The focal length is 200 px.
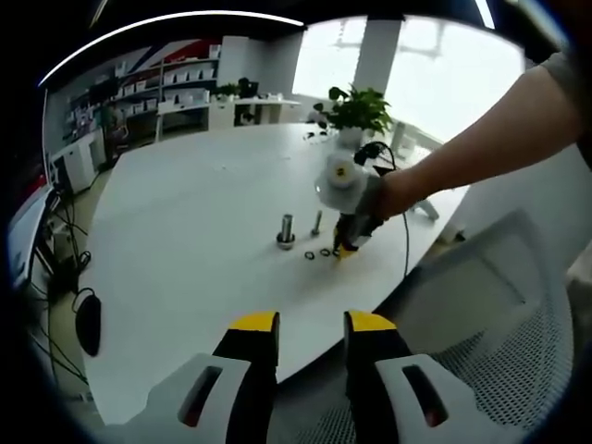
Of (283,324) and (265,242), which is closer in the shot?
(283,324)

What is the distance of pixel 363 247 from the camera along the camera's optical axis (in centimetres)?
41.6

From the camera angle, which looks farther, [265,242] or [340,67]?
[340,67]

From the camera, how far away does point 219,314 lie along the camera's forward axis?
0.253 meters

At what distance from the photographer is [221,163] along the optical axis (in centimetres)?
64.4

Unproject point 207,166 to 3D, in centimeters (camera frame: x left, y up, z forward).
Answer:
(36.0, 21.6, 61.4)

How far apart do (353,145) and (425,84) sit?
196.6cm

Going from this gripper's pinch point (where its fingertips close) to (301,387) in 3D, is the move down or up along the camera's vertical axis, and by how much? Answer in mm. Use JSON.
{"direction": "down", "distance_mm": 160}

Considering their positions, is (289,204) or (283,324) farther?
(289,204)

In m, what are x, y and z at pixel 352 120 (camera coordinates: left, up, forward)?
(-0.231, 0.548, 0.897)

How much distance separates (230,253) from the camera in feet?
1.140

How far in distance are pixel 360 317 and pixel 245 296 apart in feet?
0.787

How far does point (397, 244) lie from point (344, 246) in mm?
179

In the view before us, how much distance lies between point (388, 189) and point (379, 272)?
0.185 metres

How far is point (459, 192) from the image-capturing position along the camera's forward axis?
0.891 meters

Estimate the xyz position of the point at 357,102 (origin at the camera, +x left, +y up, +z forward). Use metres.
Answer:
(-0.254, 0.641, 0.847)

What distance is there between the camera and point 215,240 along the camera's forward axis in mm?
364

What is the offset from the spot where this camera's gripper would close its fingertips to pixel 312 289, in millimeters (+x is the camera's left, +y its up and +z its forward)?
(-9, -54, 194)

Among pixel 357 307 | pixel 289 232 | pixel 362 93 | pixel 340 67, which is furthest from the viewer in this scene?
pixel 340 67

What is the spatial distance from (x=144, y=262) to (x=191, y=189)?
0.274 m

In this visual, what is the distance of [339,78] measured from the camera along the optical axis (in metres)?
2.865

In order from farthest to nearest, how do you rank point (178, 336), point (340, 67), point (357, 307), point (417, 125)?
point (340, 67) > point (417, 125) > point (357, 307) > point (178, 336)

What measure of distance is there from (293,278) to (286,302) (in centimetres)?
4.9

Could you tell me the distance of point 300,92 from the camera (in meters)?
3.632

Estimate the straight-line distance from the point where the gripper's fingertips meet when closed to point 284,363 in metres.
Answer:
0.164

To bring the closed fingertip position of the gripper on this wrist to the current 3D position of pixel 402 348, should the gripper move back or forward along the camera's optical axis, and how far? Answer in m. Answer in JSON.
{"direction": "back", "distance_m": 0.059}

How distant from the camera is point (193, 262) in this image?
31.4cm
